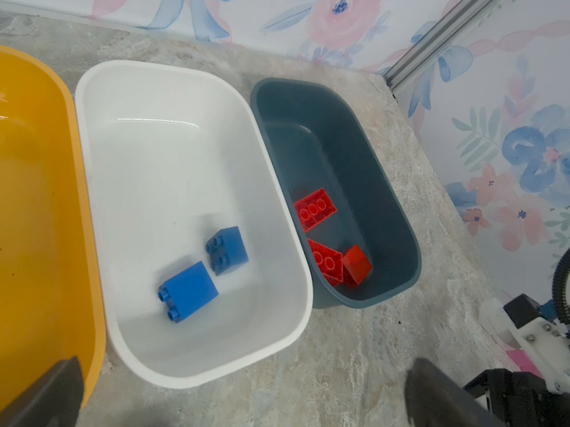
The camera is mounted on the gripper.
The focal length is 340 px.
Determine the left-right offset of the red lego near [313, 209] from the fingertips. Measure in mm. Use a full sentence. -> The TCP must translate sideways to align with the red lego near [313, 209], by 84 millimetres right.
Is the blue block near [188, 290] left or right of the gripper, and by how much, in mm? Use a full sentence. -> Taken left-right from the claw, the blue block near [188, 290] is located 42 millimetres left.
How far should I advance the hand so its fingertips are level with the red lego near [313, 209], in mm? Use a full sentence. -> The remaining forward travel before the fingers are even with the red lego near [313, 209] is 272 millimetres.
How far in front of the tool tip does the blue block near [188, 290] sit along the approach axis, ignoring sideways offset, in mm? Use a full sentence. -> To be level with the blue block near [188, 290], the gripper must still advance 151 millimetres.
